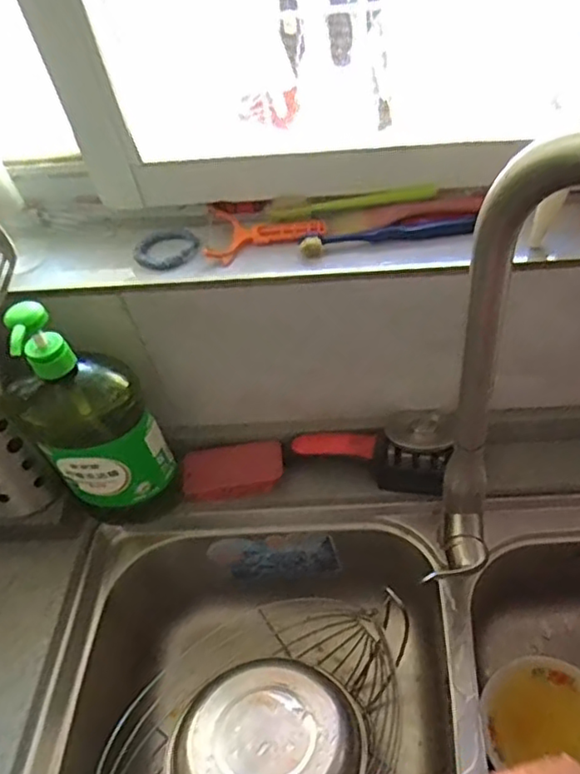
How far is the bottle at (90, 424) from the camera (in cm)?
62.1
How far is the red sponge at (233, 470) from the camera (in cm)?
72.2
